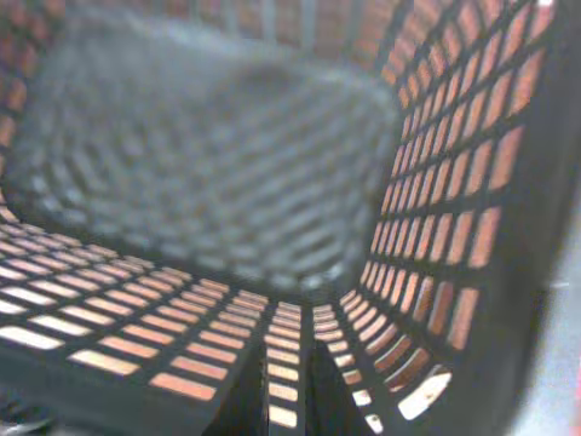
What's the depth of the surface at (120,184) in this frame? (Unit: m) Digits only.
0.386
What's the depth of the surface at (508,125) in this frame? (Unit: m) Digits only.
0.176
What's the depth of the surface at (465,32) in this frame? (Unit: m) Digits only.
0.247
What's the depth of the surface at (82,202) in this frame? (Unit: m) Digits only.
0.386
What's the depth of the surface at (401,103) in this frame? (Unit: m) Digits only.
0.362
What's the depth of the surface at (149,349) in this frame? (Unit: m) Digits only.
0.198
